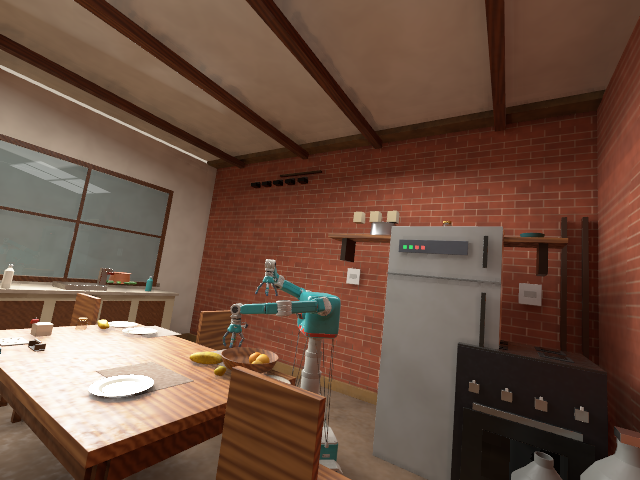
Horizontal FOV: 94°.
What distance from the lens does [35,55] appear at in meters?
2.996

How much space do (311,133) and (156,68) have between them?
6.350ft

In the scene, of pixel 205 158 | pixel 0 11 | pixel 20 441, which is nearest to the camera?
pixel 20 441

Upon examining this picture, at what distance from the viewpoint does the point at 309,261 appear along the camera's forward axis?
14.280 feet

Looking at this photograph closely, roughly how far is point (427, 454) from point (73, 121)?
544.0 centimetres

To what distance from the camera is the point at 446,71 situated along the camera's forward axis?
107.14 inches

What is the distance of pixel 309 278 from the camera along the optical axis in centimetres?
430.1

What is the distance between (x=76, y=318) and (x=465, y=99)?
14.570ft

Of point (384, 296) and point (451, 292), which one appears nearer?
point (451, 292)

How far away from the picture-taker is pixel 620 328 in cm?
211.7

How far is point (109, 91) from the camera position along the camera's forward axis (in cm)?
355.2

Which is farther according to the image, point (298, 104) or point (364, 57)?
point (298, 104)

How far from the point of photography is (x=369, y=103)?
333.4cm

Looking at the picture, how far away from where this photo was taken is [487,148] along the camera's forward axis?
3.348 m

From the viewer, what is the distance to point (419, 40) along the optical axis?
241.9 centimetres

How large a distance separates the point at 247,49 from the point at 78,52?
6.031ft

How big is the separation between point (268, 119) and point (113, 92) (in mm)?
1925

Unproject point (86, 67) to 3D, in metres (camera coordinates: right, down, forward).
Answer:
(-2.569, -1.898, 3.279)

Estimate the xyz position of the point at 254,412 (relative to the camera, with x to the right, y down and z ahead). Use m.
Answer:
(-0.253, 0.666, 1.150)

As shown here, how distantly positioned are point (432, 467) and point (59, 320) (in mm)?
4046

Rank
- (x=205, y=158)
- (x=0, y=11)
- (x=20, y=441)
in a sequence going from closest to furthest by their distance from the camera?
1. (x=20, y=441)
2. (x=0, y=11)
3. (x=205, y=158)

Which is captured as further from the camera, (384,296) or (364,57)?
(384,296)

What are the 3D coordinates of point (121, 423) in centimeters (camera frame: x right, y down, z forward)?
(-74.2, 68.6, 111.4)
